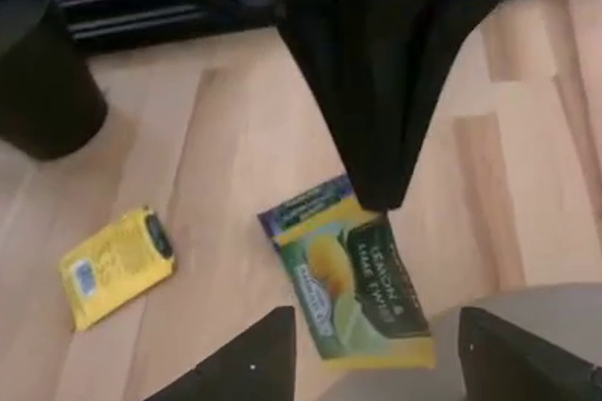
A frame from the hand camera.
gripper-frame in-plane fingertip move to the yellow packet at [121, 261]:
left 15.4 cm; down 6.9 cm
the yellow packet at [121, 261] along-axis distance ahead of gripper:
20.3 cm
